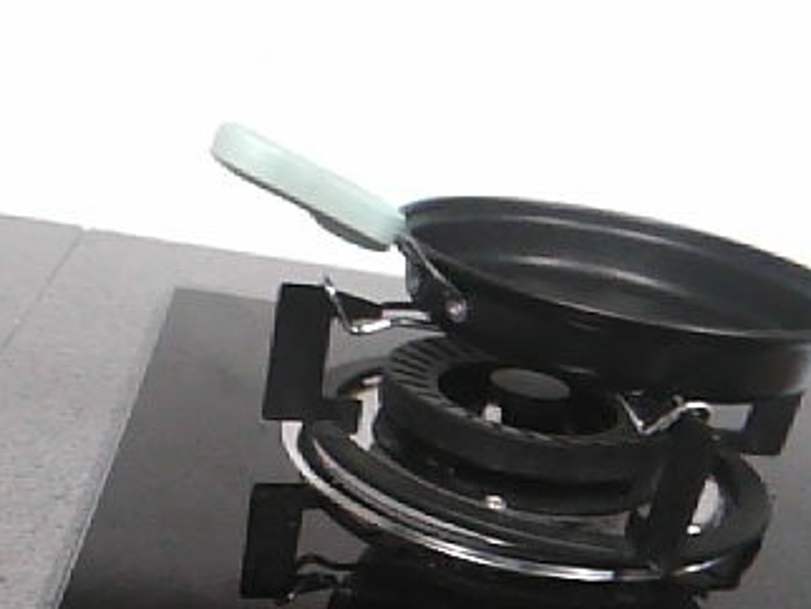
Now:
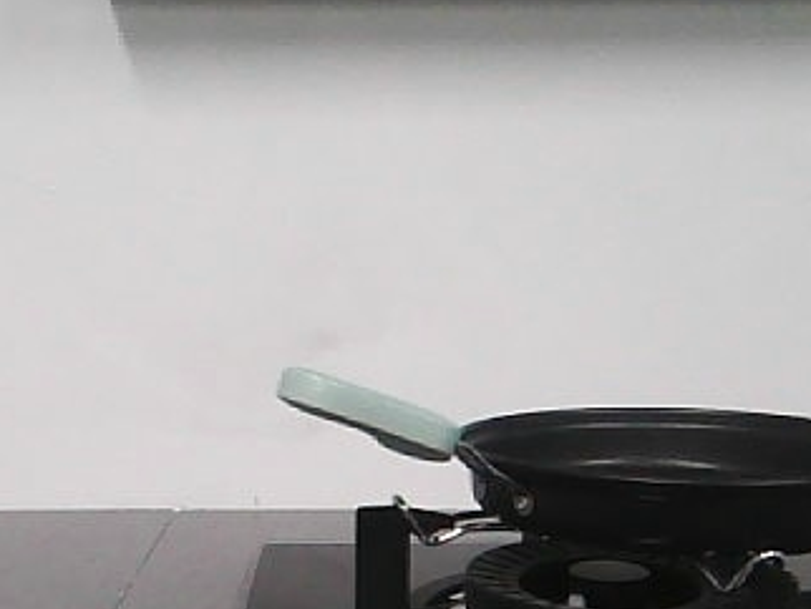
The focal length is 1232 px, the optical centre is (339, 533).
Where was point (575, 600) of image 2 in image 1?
[491, 411]
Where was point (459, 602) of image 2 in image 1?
[372, 388]
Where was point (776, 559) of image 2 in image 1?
[703, 411]
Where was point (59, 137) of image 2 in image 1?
out of view
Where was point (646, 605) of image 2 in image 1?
[561, 427]
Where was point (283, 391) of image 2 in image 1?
[217, 149]
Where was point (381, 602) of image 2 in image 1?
[293, 385]
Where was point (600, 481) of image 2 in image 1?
[542, 301]
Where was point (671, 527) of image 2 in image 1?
[604, 360]
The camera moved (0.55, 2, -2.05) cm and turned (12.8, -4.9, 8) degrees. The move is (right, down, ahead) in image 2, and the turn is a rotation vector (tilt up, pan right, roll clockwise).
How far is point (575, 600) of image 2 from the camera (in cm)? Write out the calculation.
In image 1: (491, 411)
Lens distortion: small
Corrected for the turn = (491, 411) rotated by (-12.8, 4.9, -8) degrees = (600, 659)
Disparity in y = 659 - 600 = 59 px
Pixels from centre = 659 - 533 = 126 px
Depth = (focal length · move down - pixels from centre · move ahead) / disparity = (1232 · 2 - 126 · (-2.05)) / 59 = (2464 - (-258.3)) / 59 = 2722.3 / 59 = 46.1 cm
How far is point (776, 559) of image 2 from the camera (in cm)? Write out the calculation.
In image 1: (703, 411)
Lens distortion: small
Corrected for the turn = (703, 411) rotated by (-12.8, 4.9, -8) degrees = (818, 629)
Disparity in y = 629 - 559 = 70 px
Pixels from centre = 629 - 533 = 96 px
Depth = (focal length · move down - pixels from centre · move ahead) / disparity = (1232 · 2 - 96 · (-2.05)) / 70 = (2464 - (-196.8)) / 70 = 2660.8 / 70 = 38.0 cm
